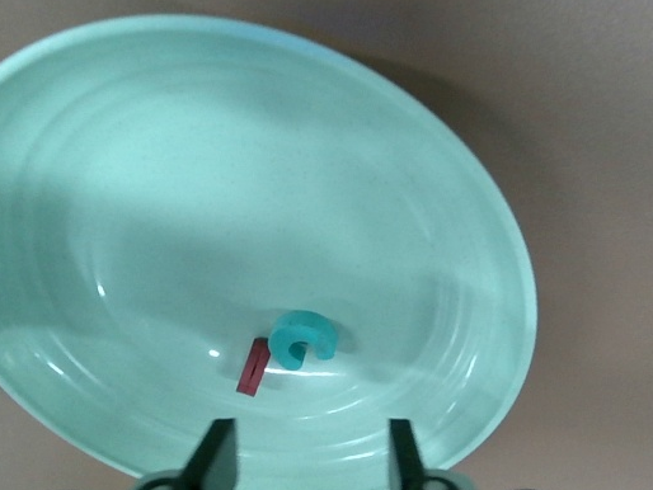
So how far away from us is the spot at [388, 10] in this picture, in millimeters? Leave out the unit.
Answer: 131
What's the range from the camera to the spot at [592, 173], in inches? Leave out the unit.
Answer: 5.8
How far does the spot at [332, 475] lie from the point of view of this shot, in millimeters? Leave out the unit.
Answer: 206
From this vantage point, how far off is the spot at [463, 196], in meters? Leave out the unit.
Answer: 0.140
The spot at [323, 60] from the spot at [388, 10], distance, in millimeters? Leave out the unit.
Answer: 27
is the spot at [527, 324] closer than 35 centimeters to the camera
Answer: yes
